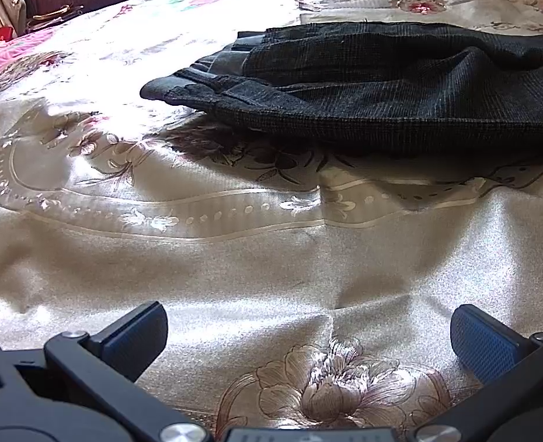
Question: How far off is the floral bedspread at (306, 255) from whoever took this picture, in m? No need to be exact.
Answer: It's 0.23 meters away.

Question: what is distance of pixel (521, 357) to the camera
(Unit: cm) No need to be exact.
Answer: 9 centimeters or so.

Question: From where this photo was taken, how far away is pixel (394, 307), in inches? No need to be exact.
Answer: Approximately 8 inches.

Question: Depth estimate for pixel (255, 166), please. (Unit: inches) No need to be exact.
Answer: 12 inches from the camera.

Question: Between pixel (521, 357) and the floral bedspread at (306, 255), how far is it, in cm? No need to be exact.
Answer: Roughly 15 centimeters.

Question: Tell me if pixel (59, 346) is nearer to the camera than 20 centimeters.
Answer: Yes

